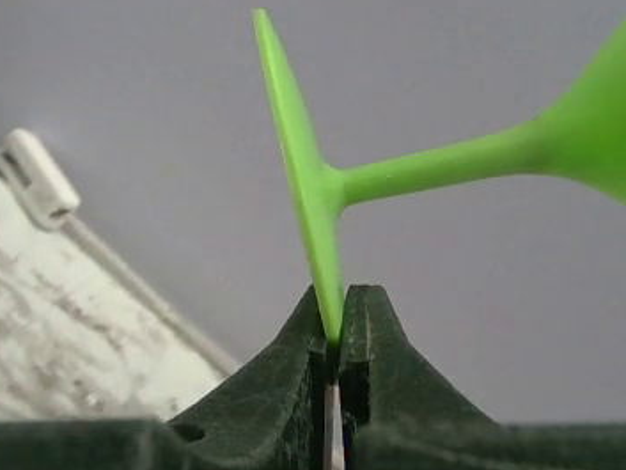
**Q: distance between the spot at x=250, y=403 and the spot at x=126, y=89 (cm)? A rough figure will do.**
Approximately 64 centimeters.

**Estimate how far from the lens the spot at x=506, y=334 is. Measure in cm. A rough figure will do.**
Approximately 68 centimeters.

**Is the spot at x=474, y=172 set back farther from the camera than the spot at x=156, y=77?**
No

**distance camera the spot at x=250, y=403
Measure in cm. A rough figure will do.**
Its depth is about 9 centimeters.

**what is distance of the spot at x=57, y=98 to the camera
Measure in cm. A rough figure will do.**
70 centimeters.

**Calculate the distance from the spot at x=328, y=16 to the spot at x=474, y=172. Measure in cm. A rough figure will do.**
I'd say 52 centimeters.

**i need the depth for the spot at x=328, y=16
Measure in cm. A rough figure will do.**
63 centimeters.

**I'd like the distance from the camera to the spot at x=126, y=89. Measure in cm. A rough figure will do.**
The depth is 68 centimeters.

